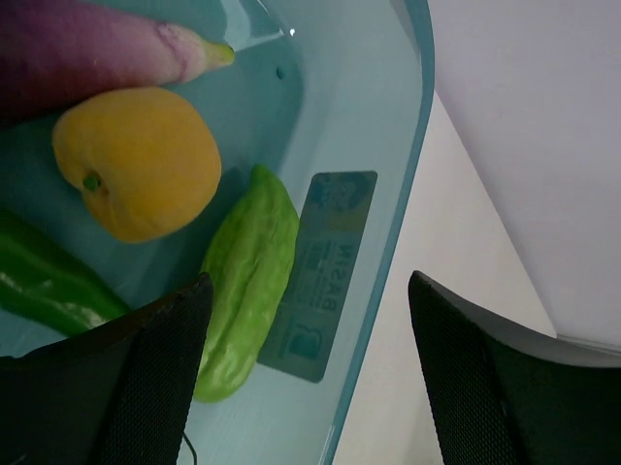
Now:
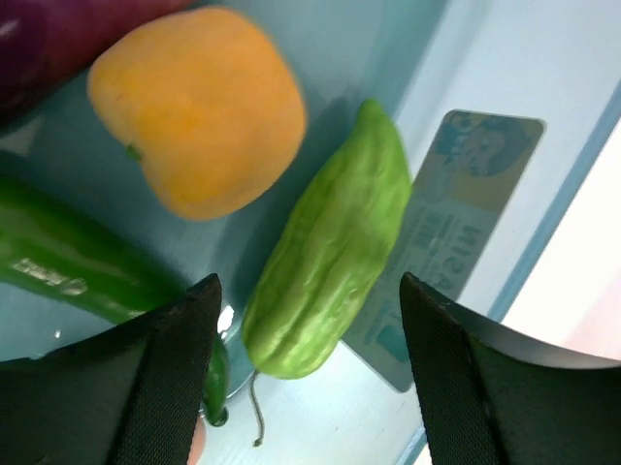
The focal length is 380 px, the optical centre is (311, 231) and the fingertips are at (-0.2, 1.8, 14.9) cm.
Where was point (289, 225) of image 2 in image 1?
[208, 256]
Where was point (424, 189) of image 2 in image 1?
[307, 228]
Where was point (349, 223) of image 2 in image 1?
[258, 247]
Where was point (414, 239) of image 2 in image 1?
[306, 265]
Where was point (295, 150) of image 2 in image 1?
[215, 188]
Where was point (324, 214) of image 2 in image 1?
[238, 242]
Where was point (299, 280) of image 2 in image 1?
[223, 296]
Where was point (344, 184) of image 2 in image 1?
[250, 218]
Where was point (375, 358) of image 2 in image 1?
[289, 366]
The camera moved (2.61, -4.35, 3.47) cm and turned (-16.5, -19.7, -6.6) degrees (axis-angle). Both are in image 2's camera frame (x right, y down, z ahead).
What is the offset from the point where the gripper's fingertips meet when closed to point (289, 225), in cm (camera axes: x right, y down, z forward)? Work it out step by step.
Match in image 1: (208, 256)
Lens distortion: small
With the camera's turn undone = (208, 256) rotated by (16.5, 19.7, 6.6) degrees = (345, 141)
Disparity in y = 141 − 225 = -84 px
Pixels from centre = 141 − 231 = -90 px
Depth = (focal length × move down − pixels from centre × move ahead) ÷ disparity = (380 × (-4.35) − (-90) × 3.47) ÷ (-84) = (-1653 − (-312.3)) ÷ (-84) = -1340.7 ÷ (-84) = 16.0 cm
Right of the camera = (x − centre x) × depth ÷ focal length = (289 − 311) × 16.0 ÷ 380 = -0.9 cm
Down from the camera = (y − centre y) × depth ÷ focal length = (225 − 231) × 16.0 ÷ 380 = -0.3 cm
From the fingertips = (right, down, depth) − fingertips = (-0.9, -0.3, 16.0) − (-0.2, 1.8, 14.9) = (-0.7, -2.1, 1.1) cm
Between the fingers? no
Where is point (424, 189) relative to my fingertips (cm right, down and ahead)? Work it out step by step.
Match in image 1: (307, 228)
Lens distortion: small
With the camera's turn undone = (307, 228) rotated by (16.5, 19.7, 6.6) degrees = (454, 118)
Disparity in y = 118 − 189 = -71 px
Pixels from centre = 118 − 231 = -113 px
Depth = (focal length × move down − pixels from centre × move ahead) ÷ disparity = (380 × (-4.35) − (-113) × 3.47) ÷ (-71) = (-1653 − (-392.11)) ÷ (-71) = -1260.89 ÷ (-71) = 17.8 cm
Right of the camera = (x − centre x) × depth ÷ focal length = (424 − 311) × 17.8 ÷ 380 = 5.3 cm
Down from the camera = (y − centre y) × depth ÷ focal length = (189 − 231) × 17.8 ÷ 380 = -2.0 cm
From the fingertips = (right, down, depth) − fingertips = (5.3, -2.0, 17.8) − (-0.2, 1.8, 14.9) = (5.5, -3.8, 2.9) cm
Between the fingers? no
